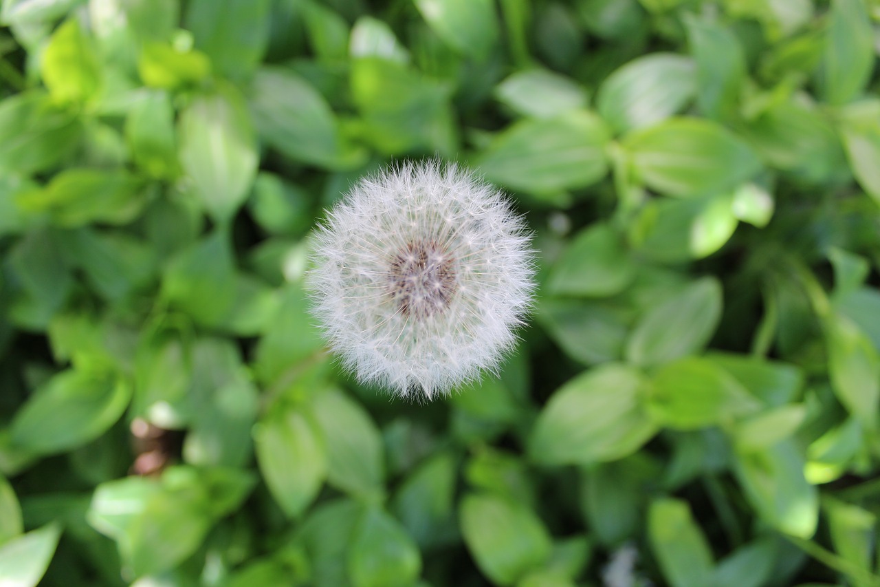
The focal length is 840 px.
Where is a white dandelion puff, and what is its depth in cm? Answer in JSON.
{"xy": [423, 278], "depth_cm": 15.8}
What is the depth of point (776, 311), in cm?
24.5
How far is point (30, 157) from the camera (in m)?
0.21
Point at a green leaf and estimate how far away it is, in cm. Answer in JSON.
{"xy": [691, 157], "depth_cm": 22.0}
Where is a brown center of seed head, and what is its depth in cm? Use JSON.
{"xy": [421, 279], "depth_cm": 15.8}
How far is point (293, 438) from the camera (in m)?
0.21
